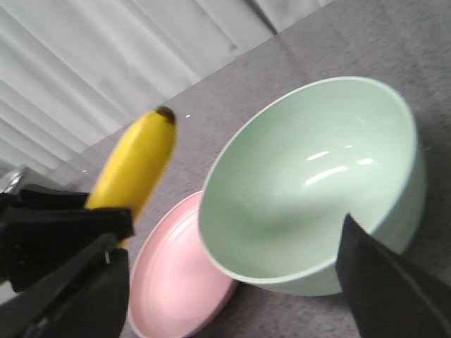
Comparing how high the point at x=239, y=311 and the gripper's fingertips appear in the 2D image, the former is lower.
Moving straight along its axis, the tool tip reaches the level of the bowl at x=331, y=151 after 24.2 centimeters.
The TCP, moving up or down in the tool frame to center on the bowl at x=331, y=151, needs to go 4.5 centimeters down.
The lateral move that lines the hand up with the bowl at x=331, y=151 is 10.7 centimeters right.
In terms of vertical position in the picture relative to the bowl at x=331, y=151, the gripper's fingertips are further down.
